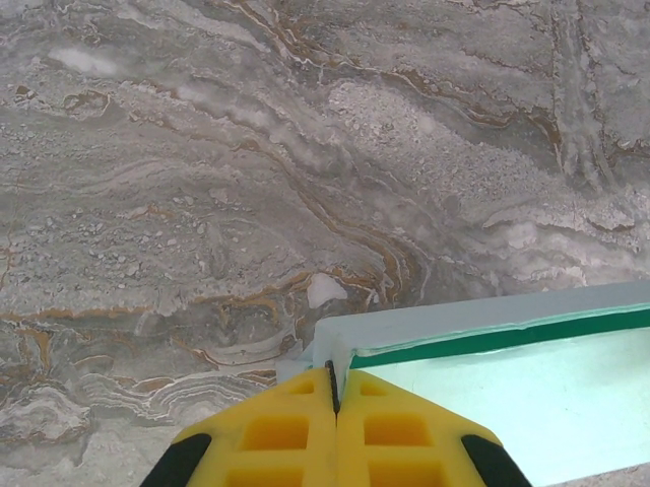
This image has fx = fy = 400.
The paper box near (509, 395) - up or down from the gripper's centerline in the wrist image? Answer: Head down to aim at the paper box near (509, 395).
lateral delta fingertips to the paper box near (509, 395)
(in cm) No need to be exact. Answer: My estimate is 6 cm to the right.
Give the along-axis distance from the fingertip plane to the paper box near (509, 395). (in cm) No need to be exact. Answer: Around 3 cm forward.
